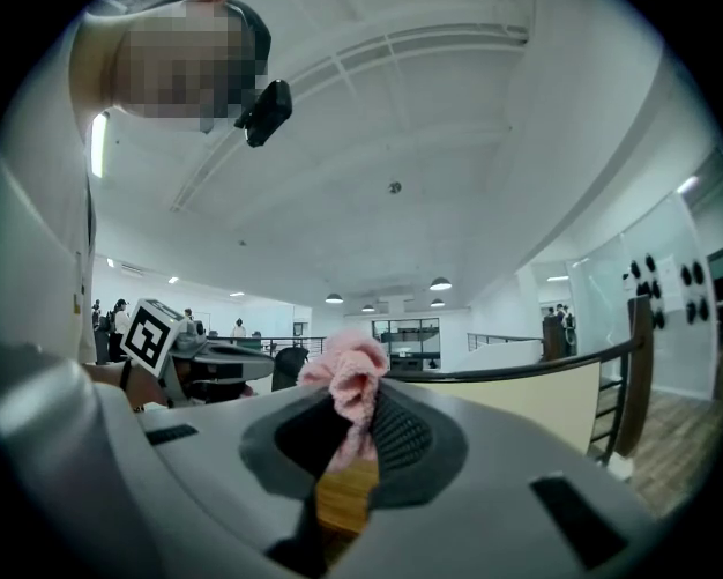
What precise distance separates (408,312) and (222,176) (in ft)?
22.988

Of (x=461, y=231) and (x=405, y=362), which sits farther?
(x=405, y=362)

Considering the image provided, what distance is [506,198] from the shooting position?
204.0 cm

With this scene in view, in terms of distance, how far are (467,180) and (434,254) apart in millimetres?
2315

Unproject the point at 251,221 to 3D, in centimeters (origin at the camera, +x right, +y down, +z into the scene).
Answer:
(-234.1, -145.5, 321.7)

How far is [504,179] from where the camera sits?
1.933 metres

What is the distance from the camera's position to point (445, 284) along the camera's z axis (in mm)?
3939

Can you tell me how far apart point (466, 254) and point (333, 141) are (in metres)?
4.258

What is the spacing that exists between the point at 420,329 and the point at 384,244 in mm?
4254

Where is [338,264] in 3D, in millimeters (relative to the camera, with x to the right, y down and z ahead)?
(-665, -751, 5093)

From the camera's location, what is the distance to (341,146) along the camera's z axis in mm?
2005

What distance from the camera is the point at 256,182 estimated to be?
2376 mm

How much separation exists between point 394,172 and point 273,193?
2.083 meters

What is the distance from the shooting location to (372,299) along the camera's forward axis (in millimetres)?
7263

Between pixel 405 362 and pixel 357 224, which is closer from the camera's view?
pixel 357 224

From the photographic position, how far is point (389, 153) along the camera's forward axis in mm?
2100

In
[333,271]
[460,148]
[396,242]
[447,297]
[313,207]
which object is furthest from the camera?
[447,297]

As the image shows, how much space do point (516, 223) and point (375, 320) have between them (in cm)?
629.3

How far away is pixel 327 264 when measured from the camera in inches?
199.92

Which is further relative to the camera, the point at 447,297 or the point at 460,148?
the point at 447,297

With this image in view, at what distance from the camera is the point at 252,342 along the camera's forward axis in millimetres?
4178

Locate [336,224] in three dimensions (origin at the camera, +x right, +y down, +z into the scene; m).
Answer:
(-0.526, -1.374, 3.559)

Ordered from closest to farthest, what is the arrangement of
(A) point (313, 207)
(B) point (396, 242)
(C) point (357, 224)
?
(A) point (313, 207) < (C) point (357, 224) < (B) point (396, 242)
